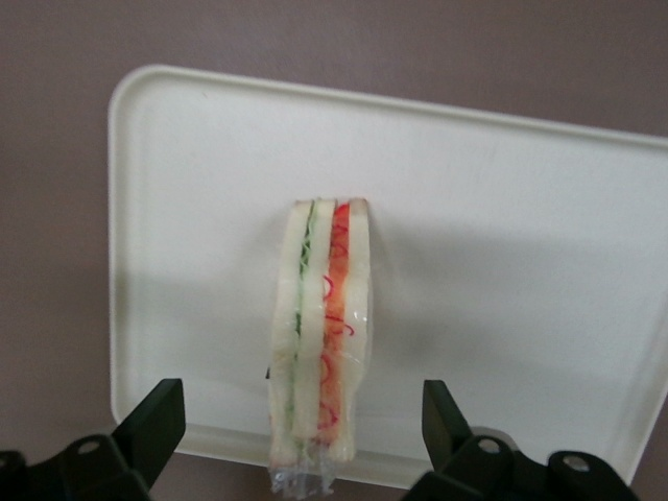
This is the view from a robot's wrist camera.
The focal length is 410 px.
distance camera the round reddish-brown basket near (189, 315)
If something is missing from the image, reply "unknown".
unknown
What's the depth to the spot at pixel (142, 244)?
27.2 centimetres
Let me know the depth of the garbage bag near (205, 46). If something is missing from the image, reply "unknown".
unknown
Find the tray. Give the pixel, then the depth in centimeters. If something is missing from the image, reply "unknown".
(501, 261), 26.0 centimetres
